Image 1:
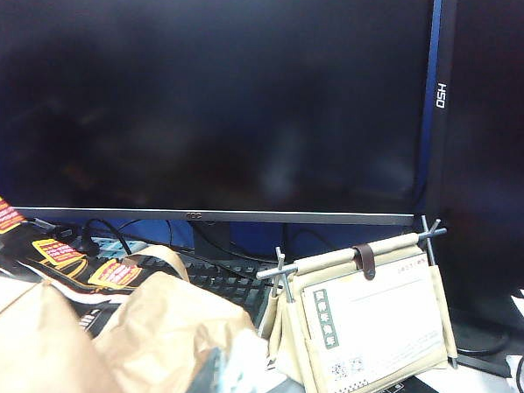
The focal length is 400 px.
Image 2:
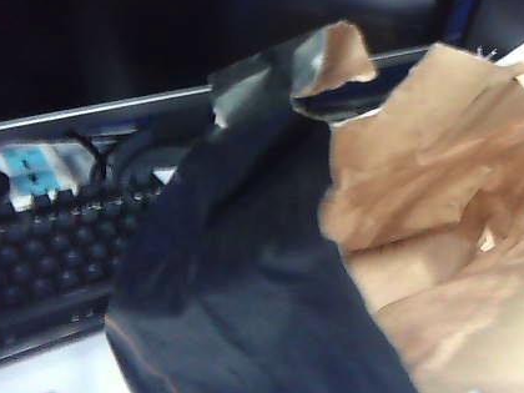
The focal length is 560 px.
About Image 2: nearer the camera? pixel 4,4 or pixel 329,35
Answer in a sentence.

Pixel 329,35 is nearer the lens.

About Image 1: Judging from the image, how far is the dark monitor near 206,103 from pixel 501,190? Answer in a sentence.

I get 37.5 cm.

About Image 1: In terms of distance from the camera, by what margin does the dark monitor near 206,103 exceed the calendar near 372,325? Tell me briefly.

Something like 10.7 cm.

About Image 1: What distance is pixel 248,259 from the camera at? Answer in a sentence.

Pixel 248,259 sits about 66.9 cm away.

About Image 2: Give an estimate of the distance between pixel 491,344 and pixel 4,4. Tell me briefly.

Looks like 35.1 cm.

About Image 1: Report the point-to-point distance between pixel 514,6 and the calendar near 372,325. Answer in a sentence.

I get 35.8 cm.

